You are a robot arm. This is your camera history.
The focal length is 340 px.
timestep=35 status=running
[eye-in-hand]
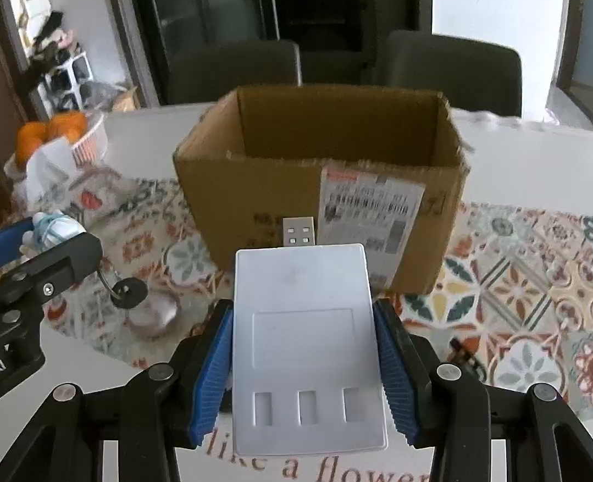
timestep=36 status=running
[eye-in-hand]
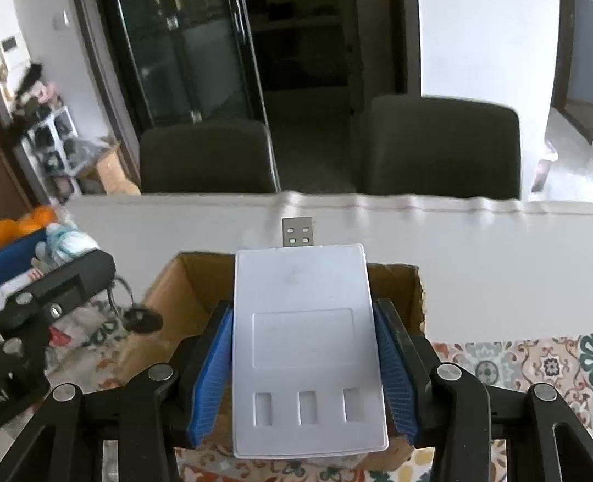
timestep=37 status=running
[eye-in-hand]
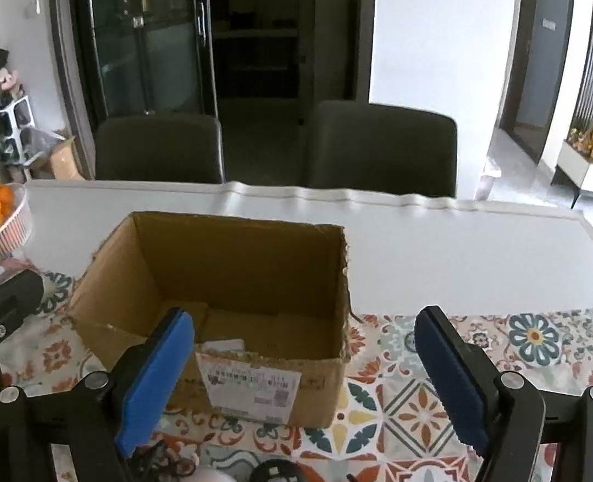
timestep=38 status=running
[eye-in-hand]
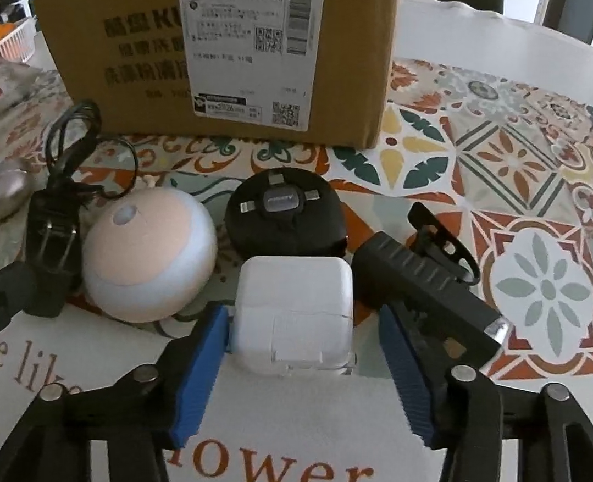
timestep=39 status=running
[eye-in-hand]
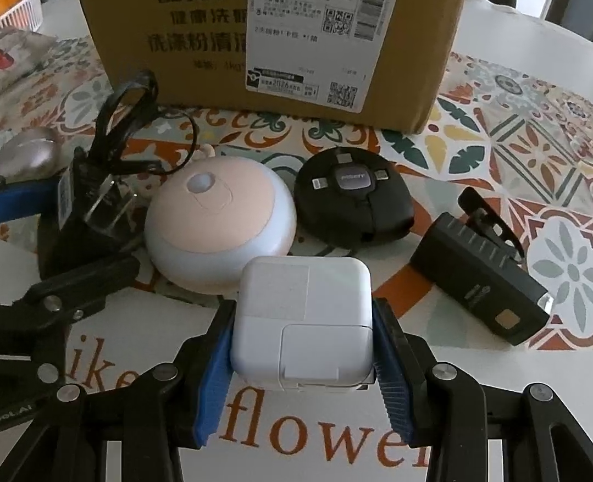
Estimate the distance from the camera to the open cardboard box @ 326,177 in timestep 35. The distance between the lens and the open cardboard box @ 326,177 in timestep 35 is 0.238 m.
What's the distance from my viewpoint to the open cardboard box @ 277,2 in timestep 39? The depth of the open cardboard box @ 277,2 in timestep 39 is 0.142 m.
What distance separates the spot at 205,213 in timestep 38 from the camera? Measured from the camera, the spot at 205,213 in timestep 38 is 0.153 m away.
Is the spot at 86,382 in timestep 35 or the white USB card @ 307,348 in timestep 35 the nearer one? In the depth comparison of the spot at 86,382 in timestep 35 and the white USB card @ 307,348 in timestep 35, the closer one is the white USB card @ 307,348 in timestep 35.
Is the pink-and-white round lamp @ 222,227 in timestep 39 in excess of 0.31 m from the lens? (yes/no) No
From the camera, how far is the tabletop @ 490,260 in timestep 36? From the lens, the tabletop @ 490,260 in timestep 36 is about 0.450 m away.
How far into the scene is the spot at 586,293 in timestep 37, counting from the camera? The spot at 586,293 in timestep 37 is at a depth of 0.418 m.
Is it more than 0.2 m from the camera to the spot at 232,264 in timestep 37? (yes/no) Yes
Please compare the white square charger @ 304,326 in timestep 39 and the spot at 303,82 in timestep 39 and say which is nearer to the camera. Of the two, the white square charger @ 304,326 in timestep 39 and the spot at 303,82 in timestep 39, the one nearest the camera is the white square charger @ 304,326 in timestep 39.
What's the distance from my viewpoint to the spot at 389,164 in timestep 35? Seen from the camera, the spot at 389,164 in timestep 35 lies at a depth of 0.376 m.
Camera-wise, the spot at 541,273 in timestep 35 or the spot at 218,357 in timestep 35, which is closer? Depth-wise, of the spot at 541,273 in timestep 35 and the spot at 218,357 in timestep 35, the nearer is the spot at 218,357 in timestep 35.
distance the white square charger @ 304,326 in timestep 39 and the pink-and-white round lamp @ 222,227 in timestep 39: The distance of the white square charger @ 304,326 in timestep 39 from the pink-and-white round lamp @ 222,227 in timestep 39 is about 0.057 m.
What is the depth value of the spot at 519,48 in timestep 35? Measured from the camera, the spot at 519,48 in timestep 35 is 1.058 m away.
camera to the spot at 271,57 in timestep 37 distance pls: In camera coordinates, the spot at 271,57 in timestep 37 has a depth of 2.873 m.
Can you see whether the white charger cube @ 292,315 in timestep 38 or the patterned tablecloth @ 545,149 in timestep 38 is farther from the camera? When the white charger cube @ 292,315 in timestep 38 and the patterned tablecloth @ 545,149 in timestep 38 are compared by camera distance, the farther is the patterned tablecloth.
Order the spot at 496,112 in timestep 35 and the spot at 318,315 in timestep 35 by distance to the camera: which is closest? Looking at the spot at 496,112 in timestep 35 and the spot at 318,315 in timestep 35, what sits nearer the lens is the spot at 318,315 in timestep 35.
